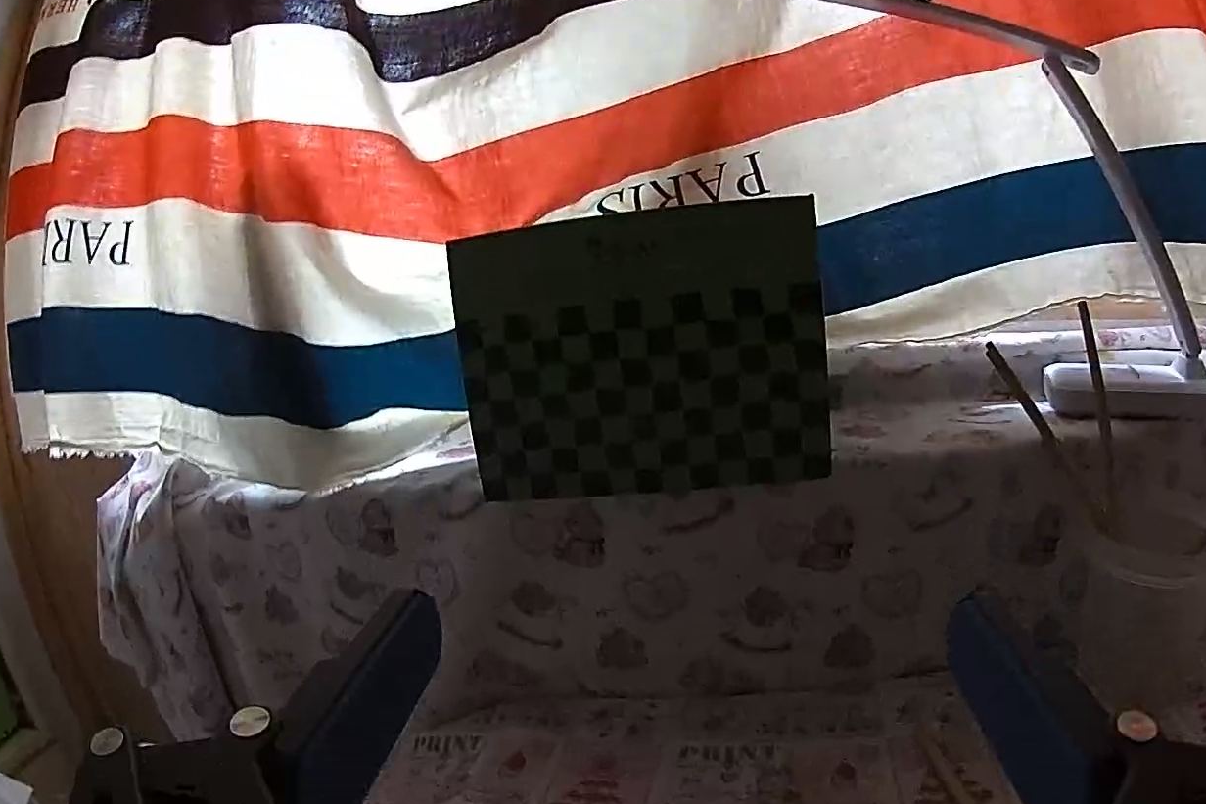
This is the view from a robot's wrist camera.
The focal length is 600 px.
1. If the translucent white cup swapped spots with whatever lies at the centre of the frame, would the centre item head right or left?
right
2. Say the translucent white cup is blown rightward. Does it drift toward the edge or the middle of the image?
the edge
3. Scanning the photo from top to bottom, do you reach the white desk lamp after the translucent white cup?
no
